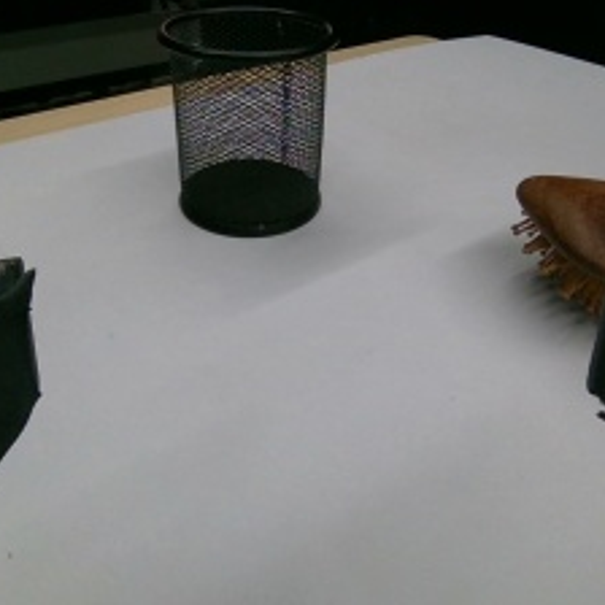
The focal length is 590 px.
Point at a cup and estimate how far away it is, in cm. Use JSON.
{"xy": [257, 141], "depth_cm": 28.6}
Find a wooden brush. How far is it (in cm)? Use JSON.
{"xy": [598, 220], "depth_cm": 24.4}
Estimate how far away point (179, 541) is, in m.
0.181
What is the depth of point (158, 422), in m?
0.217
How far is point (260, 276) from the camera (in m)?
0.291
